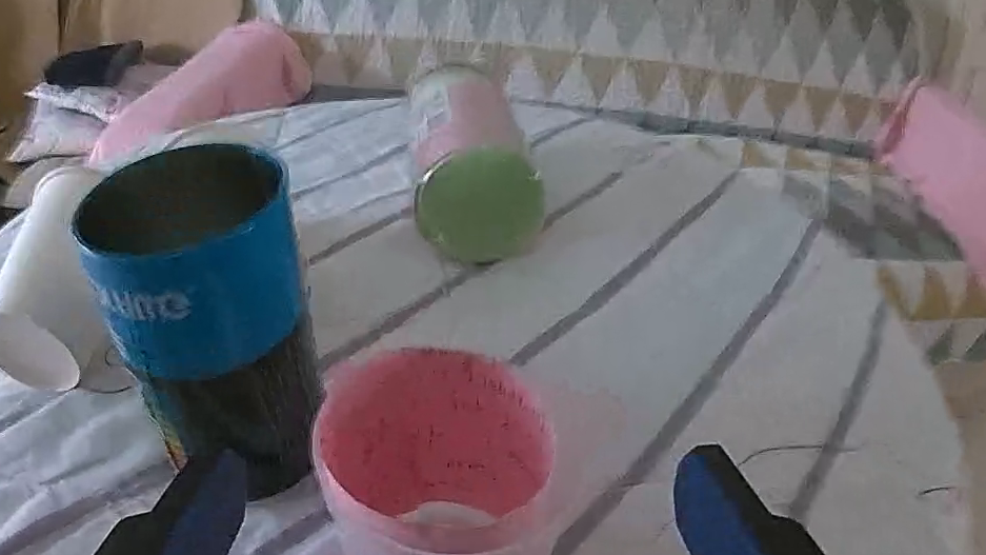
Along the image's vertical axis, the pink cup is displaced from the green lid in this direction: down.
the pink cup is the destination; in depth from the camera, the green lid goes closer
